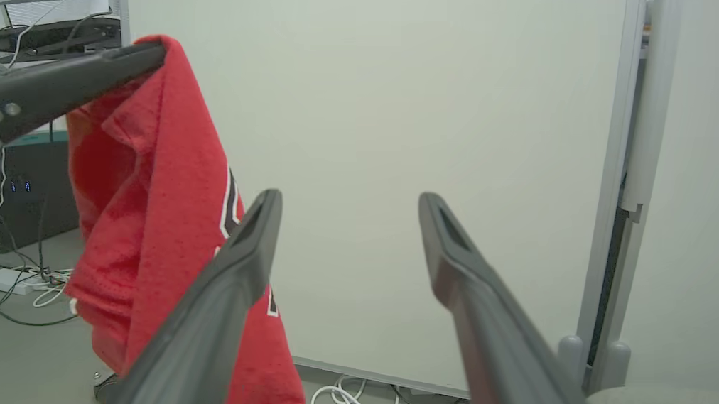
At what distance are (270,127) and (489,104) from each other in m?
0.422

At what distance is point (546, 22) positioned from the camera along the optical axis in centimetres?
54.3

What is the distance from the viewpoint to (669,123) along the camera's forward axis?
537 millimetres

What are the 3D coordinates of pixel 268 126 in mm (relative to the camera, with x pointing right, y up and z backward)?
(-188, 156, -705)

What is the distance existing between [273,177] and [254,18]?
0.318m

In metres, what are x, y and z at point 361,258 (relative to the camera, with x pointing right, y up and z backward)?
(0.003, -0.117, -0.729)

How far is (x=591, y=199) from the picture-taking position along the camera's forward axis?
0.596 meters

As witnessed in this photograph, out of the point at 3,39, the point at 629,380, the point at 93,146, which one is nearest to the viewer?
the point at 93,146

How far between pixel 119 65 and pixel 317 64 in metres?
0.545

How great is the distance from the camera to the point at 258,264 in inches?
3.40

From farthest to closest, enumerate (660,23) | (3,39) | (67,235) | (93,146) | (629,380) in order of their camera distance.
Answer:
1. (67,235)
2. (3,39)
3. (629,380)
4. (660,23)
5. (93,146)

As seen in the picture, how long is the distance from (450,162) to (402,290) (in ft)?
0.912

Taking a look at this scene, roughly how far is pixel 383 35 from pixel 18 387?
3.754ft

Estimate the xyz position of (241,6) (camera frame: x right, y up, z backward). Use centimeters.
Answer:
(-23.3, 38.5, -65.7)

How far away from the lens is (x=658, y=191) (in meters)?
0.565

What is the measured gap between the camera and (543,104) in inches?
22.67

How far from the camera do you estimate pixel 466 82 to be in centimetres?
59.6

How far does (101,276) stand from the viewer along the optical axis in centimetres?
15.6

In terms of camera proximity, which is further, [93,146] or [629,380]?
[629,380]

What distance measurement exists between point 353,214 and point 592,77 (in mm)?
477

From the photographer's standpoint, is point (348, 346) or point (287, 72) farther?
point (348, 346)

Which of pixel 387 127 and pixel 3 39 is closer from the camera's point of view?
pixel 387 127

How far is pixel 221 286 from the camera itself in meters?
0.074
